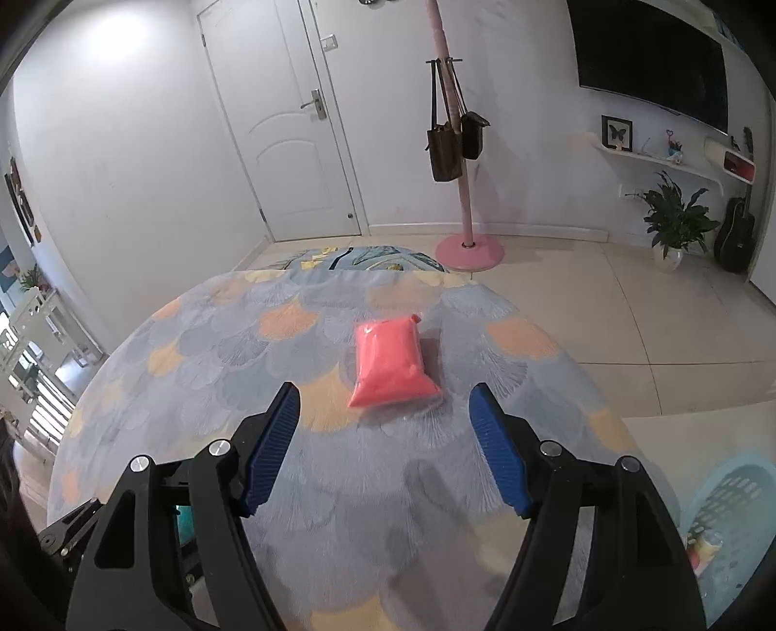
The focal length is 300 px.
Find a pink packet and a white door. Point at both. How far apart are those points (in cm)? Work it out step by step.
Pink packet: at (390, 362), depth ≈ 17.1 cm
White door: at (291, 136), depth ≈ 157.9 cm
Difference across the image ≈ 131.1 cm
Depth difference = 157.9 - 17.1 = 140.8 cm
Straight-line distance = √(difference across the image² + depth difference²) = √(131.1² + 140.8²) = 192.4 cm
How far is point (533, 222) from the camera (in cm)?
152.4
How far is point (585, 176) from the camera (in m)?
1.226
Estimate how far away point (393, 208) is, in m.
1.767
